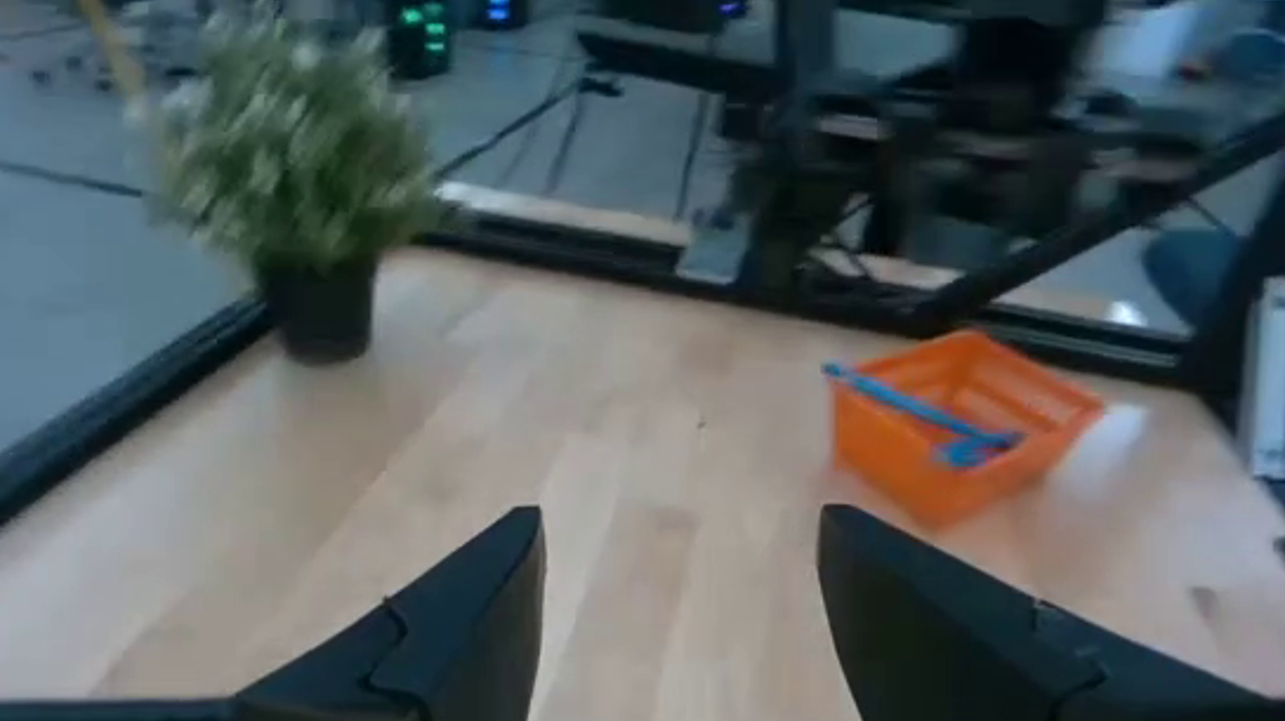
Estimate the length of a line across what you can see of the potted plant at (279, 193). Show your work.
Real size: about 13.9 cm
Opposite edges: (217, 249), (393, 93)
Apparent size = sqrt((393 - 217)^2 + (249 - 93)^2) = 235 px
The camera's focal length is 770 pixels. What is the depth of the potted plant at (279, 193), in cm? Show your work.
Distance = focal length * real size / apparent size = 770 * 13.9 / 235 = 45.5 cm
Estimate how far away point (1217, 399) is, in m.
0.61
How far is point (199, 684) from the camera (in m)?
0.33
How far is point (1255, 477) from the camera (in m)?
0.54
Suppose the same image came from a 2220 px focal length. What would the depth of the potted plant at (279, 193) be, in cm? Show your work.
Distance = focal length * real size / apparent size = 2220 * 13.9 / 235 = 131.3 cm
